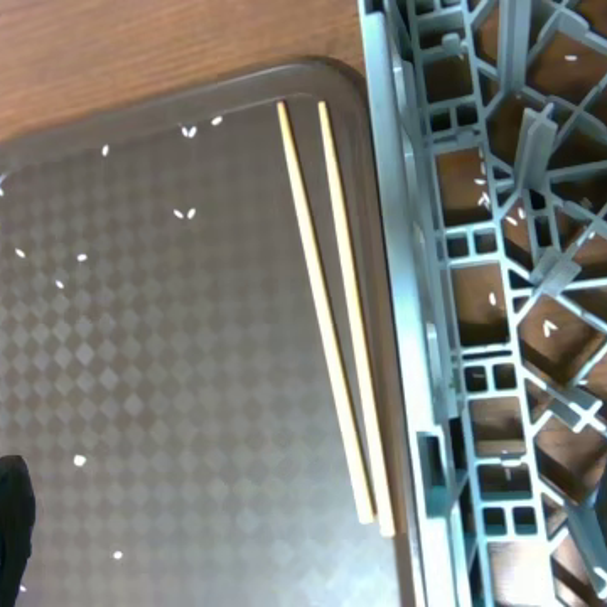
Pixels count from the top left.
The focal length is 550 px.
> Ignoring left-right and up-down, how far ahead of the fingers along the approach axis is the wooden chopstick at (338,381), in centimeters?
17.7 centimeters
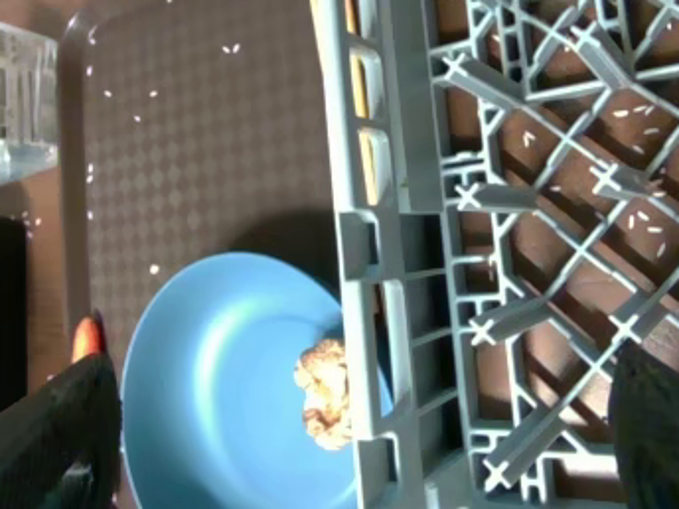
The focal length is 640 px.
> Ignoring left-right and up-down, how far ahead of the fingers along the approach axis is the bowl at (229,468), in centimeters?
22.3 centimeters
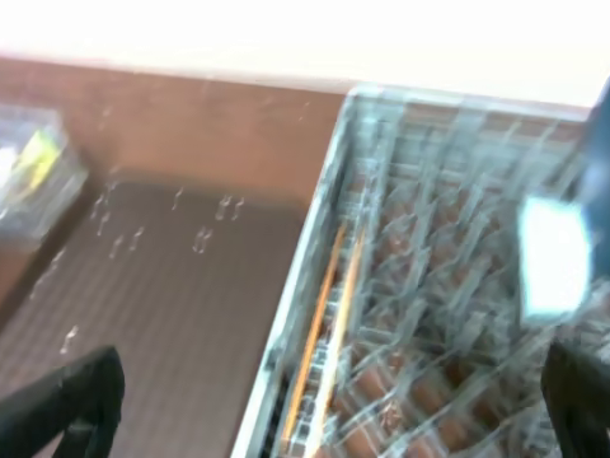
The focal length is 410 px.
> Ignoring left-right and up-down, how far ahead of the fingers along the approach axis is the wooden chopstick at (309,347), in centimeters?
24.4 centimeters
